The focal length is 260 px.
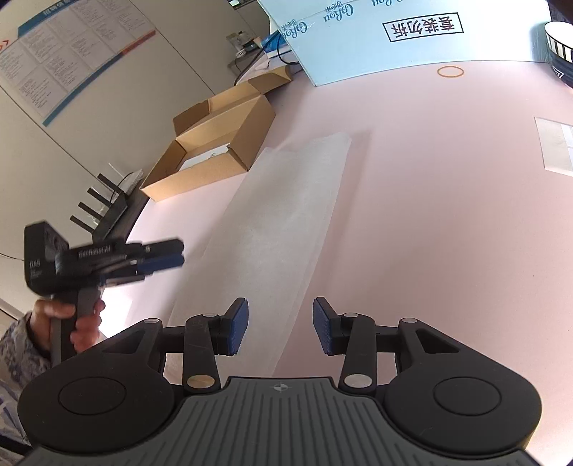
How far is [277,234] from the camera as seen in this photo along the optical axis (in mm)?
285

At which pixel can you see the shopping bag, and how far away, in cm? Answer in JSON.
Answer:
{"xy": [282, 222], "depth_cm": 29.1}

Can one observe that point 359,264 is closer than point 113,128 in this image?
Yes

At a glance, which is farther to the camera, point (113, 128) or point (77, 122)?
point (113, 128)

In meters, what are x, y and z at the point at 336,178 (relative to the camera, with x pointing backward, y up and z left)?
(-0.285, 0.067, -0.064)

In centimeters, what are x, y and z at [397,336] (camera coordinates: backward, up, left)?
(-8.4, -3.4, -4.2)

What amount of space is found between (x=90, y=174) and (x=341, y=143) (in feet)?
4.942

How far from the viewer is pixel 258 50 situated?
1855 mm

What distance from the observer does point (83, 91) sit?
3.659 ft

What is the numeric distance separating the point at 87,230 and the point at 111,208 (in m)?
0.190

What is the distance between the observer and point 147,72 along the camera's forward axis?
57.46 inches

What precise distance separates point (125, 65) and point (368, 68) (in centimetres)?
176.0

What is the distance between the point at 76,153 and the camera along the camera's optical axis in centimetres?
114.6

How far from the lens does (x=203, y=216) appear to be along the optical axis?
0.392 m

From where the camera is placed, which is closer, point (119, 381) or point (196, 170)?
point (119, 381)

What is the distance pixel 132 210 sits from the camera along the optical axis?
3.522 ft

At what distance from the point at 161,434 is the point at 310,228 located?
238mm

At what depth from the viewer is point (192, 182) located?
0.448 m
